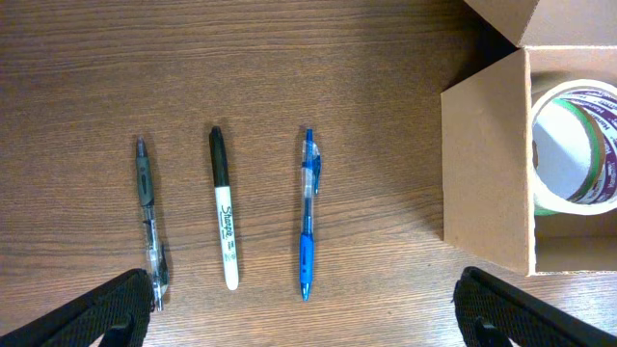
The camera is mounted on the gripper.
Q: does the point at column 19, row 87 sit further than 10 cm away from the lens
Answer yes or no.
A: Yes.
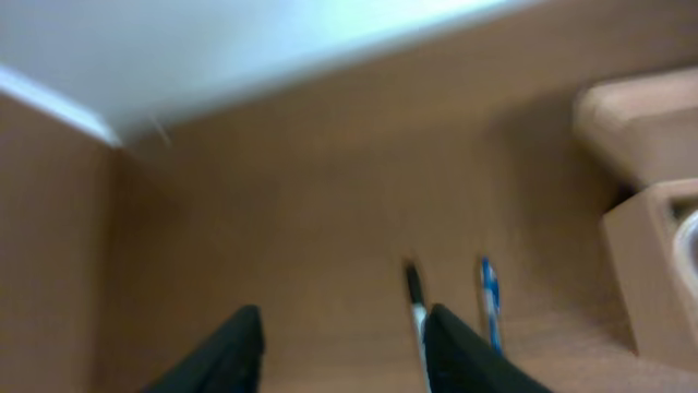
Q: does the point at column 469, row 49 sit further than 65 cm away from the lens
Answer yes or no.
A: No.
